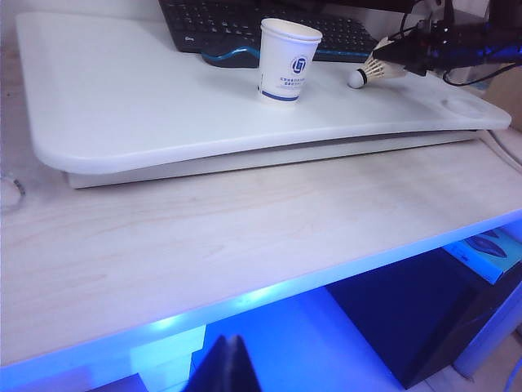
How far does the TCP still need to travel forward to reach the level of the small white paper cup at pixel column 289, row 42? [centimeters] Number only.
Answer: 39.2
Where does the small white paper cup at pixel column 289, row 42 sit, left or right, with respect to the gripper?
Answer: right
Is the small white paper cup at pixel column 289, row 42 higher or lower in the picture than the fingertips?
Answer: higher
